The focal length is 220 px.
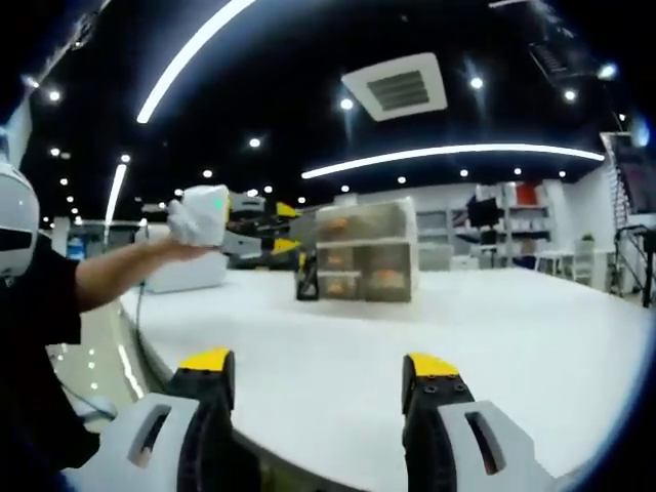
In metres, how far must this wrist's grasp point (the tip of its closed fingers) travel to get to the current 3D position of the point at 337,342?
0.162

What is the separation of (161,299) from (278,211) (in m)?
0.537

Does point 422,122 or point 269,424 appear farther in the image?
point 422,122

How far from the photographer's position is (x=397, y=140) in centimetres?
323.5

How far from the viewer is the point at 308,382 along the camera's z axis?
0.587 ft

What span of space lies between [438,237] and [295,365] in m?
5.199

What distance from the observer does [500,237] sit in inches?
140.52

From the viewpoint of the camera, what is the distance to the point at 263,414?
12.9cm

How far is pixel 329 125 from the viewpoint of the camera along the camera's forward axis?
9.514 feet

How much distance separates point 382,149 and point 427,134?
89.5 centimetres

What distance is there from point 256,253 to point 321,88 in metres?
2.676

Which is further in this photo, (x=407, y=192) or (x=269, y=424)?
(x=407, y=192)

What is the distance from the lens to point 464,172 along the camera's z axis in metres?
3.942

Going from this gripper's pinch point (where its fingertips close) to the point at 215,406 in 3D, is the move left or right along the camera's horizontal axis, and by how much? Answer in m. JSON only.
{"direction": "left", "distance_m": 0.050}

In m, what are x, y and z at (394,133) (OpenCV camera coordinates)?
(1.174, -1.971, 3.035)

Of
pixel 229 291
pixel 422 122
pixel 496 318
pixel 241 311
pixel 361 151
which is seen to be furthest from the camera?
pixel 361 151

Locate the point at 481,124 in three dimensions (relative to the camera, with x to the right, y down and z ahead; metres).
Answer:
(2.470, -2.015, 2.243)

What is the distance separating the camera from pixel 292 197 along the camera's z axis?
560.2 cm

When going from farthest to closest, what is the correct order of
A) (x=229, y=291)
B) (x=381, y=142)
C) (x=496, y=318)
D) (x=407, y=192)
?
(x=407, y=192), (x=381, y=142), (x=229, y=291), (x=496, y=318)

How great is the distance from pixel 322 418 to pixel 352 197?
232.87 inches

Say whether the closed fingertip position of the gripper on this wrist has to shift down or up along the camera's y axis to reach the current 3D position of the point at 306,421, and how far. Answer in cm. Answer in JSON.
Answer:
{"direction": "down", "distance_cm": 6.7}

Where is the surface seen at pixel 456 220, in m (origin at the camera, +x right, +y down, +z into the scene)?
(3.134, -0.771, 4.347)

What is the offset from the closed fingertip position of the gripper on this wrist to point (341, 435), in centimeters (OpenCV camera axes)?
(0.2, 6.5, -2.1)

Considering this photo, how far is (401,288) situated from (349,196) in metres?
5.607

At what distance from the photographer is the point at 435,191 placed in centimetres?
473.1

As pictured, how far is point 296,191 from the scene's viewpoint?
5628 mm

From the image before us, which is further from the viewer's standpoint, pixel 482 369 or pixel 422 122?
pixel 422 122
